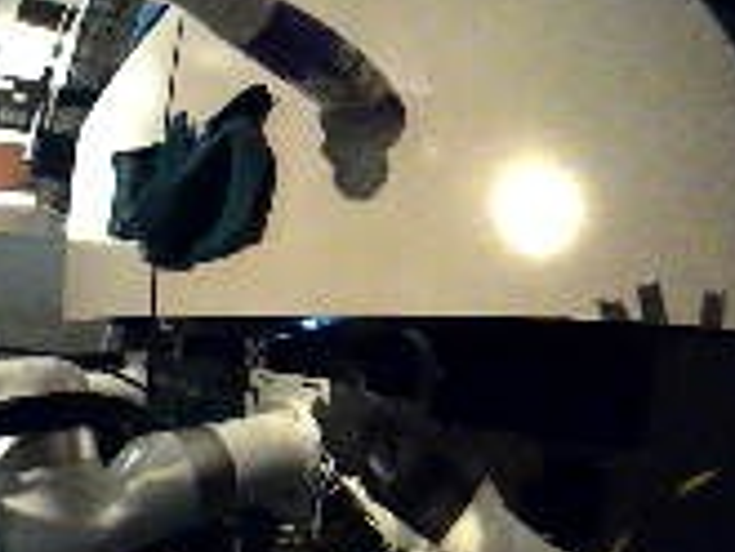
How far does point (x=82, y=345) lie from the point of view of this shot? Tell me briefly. Maybe 174.4 centimeters.
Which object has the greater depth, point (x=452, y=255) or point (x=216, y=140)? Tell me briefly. Looks like point (x=216, y=140).
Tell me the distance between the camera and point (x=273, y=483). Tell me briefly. Roughly 28.2 centimeters.
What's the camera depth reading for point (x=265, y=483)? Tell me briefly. Somewhere near 27.1 centimeters.
